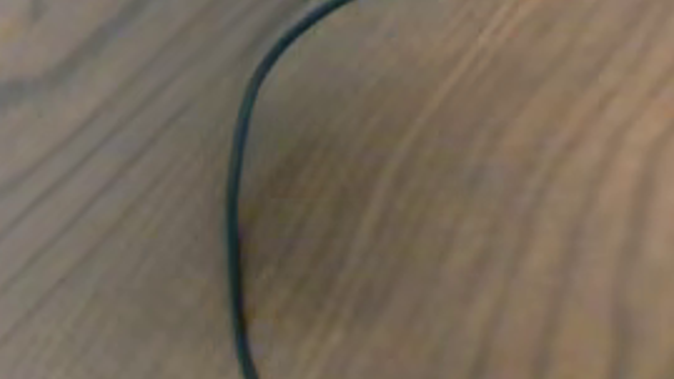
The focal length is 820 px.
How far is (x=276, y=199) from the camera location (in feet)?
1.01

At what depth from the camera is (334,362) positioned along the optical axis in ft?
0.92

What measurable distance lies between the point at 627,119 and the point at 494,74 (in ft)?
0.17

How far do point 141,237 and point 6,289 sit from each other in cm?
5.6

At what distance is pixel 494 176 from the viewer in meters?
0.29

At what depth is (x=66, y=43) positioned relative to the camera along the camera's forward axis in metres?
0.36

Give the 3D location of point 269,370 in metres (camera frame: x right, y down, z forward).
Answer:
(-0.023, 0.063, 0.285)

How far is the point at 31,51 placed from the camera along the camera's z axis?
1.189ft

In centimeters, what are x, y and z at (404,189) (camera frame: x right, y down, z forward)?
(2.5, 0.0, 29.7)

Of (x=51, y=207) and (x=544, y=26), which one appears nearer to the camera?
(x=544, y=26)

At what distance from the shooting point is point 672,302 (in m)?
0.26

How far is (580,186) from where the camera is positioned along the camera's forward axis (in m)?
0.28

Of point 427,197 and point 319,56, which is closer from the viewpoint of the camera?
point 427,197

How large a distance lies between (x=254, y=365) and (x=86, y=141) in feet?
0.39

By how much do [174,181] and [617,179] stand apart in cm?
16.6

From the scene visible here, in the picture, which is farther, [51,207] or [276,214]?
[51,207]

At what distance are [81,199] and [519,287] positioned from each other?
0.17 meters

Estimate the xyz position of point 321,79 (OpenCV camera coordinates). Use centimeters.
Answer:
(-0.5, -4.2, 32.2)

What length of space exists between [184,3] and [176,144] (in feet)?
0.21

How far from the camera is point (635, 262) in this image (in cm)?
26.6

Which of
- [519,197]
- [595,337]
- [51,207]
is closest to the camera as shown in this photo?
[595,337]

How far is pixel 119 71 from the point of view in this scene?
1.140 feet

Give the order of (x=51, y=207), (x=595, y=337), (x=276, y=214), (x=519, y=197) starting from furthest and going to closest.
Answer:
1. (x=51, y=207)
2. (x=276, y=214)
3. (x=519, y=197)
4. (x=595, y=337)
